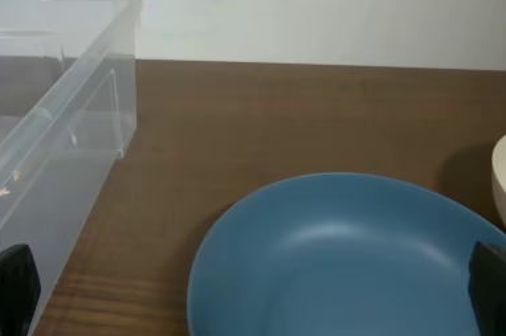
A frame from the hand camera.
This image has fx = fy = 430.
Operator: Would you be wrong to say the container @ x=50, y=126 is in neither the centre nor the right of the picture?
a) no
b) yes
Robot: a)
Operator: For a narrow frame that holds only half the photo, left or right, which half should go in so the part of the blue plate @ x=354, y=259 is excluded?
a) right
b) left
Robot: b)
